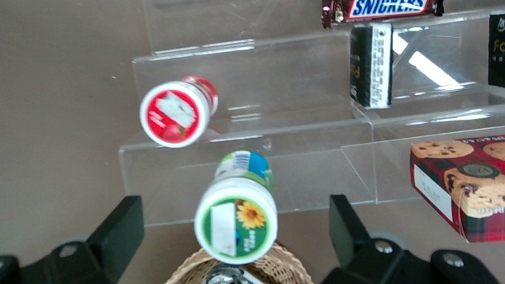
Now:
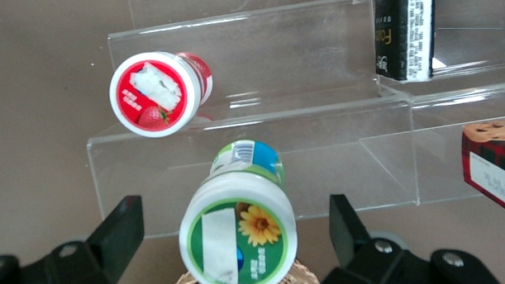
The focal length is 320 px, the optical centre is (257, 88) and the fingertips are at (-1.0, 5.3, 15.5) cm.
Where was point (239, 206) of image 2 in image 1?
[237, 201]
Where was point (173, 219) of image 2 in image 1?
[187, 209]
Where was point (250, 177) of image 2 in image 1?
[245, 181]
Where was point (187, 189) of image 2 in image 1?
[197, 187]
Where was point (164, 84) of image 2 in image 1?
[182, 108]
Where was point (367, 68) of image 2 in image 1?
[344, 91]
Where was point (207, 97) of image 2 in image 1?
[213, 112]
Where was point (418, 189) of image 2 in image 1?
[377, 191]
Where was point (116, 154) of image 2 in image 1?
[143, 159]
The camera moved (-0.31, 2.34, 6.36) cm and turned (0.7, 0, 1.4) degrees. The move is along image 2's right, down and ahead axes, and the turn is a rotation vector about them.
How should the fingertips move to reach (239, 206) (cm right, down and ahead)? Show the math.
Match in image 1: (237, 201)
Lens distortion: small
Without the rotation = (237, 201) rotated by (-0.7, 0, -1.4) degrees = (240, 206)
Parallax in x = 240 - 239 = 1 px, too small to triangulate
Estimated depth ≈ 14.1 cm
Right of the camera = (x - centre x) * depth / focal length = (239 - 257) * 14.1 / 320 = -0.8 cm
Down from the camera = (y - centre y) * depth / focal length = (206 - 88) * 14.1 / 320 = 5.2 cm
From the fingertips = (right, down, depth) - fingertips = (-0.8, 5.2, 14.1) - (-1.0, 5.3, 15.5) = (0.2, -0.1, -1.4) cm
Would closing now pinch that exact spot? yes
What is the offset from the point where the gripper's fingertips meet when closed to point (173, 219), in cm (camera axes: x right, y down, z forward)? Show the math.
Match in image 1: (187, 209)
Lens distortion: small, but there's too little parallax to triangulate reliably
Estimated depth ≈ 22.7 cm
Right of the camera = (x - centre x) * depth / focal length = (173 - 257) * 22.7 / 320 = -6.0 cm
Down from the camera = (y - centre y) * depth / focal length = (219 - 88) * 22.7 / 320 = 9.3 cm
From the fingertips = (right, down, depth) - fingertips = (-6.0, 9.3, 22.7) - (-1.0, 5.3, 15.5) = (-5.0, 4.0, 7.2) cm
Would closing now pinch that exact spot? no
